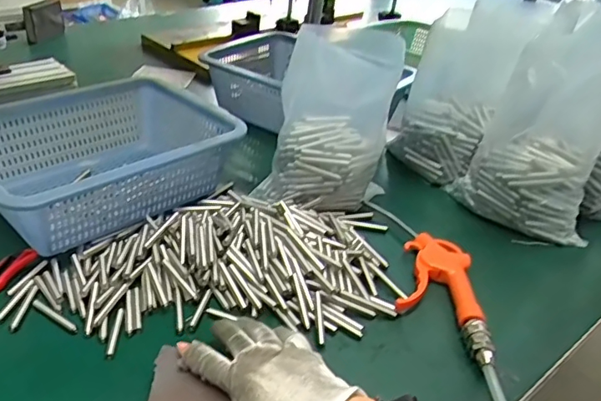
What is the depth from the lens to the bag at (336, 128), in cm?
62.0
